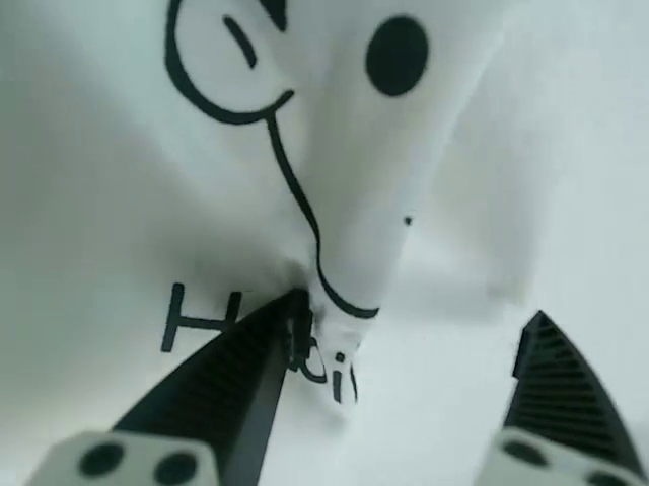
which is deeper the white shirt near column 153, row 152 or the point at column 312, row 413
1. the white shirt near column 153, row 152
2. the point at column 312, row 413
2
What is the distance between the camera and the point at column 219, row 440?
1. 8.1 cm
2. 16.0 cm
1
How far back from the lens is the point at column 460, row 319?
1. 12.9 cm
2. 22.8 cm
1
